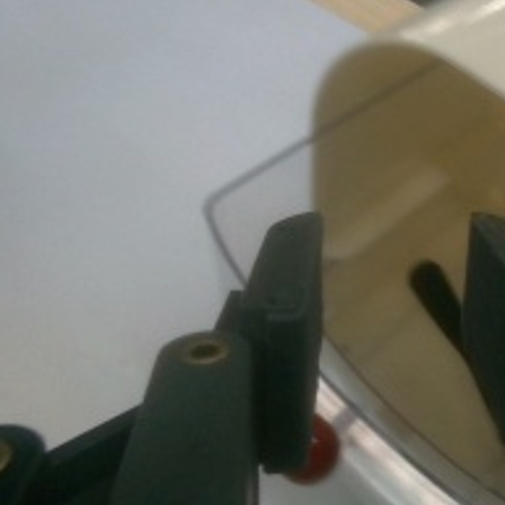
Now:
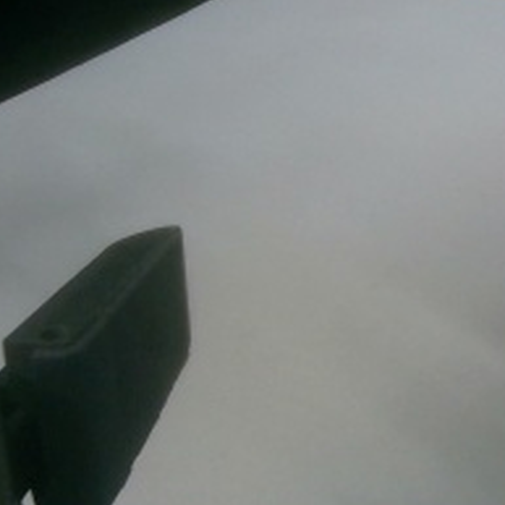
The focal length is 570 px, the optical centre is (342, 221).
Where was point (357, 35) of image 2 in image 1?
[194, 32]
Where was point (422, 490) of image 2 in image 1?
out of view
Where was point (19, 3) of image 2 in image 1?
out of view
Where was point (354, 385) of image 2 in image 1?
hidden
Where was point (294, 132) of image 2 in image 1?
[100, 153]
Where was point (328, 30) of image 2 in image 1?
[168, 15]
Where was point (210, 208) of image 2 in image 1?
out of view
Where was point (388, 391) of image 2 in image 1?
hidden
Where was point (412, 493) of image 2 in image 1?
out of view
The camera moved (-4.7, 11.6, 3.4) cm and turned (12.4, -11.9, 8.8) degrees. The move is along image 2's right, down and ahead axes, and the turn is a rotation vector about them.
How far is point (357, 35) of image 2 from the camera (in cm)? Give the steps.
Same point in image 1: (194, 32)
Lens distortion: small
With the camera's turn undone = (194, 32) rotated by (-12.4, 11.9, -8.8) degrees = (303, 180)
Parallax in y = 180 - 35 = 145 px
Pixels from centre = 180 - 221 = -41 px
Depth = (focal length · move down - pixels from centre · move ahead) / parallax = (570 · 11.6 - (-41) · 3.4) / 145 = (6612 - (-139.4)) / 145 = 6751.4 / 145 = 46.6 cm
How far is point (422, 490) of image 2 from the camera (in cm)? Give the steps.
Same point in image 1: out of view, so can't triangulate
Depth by eye ≈ 18.2 cm
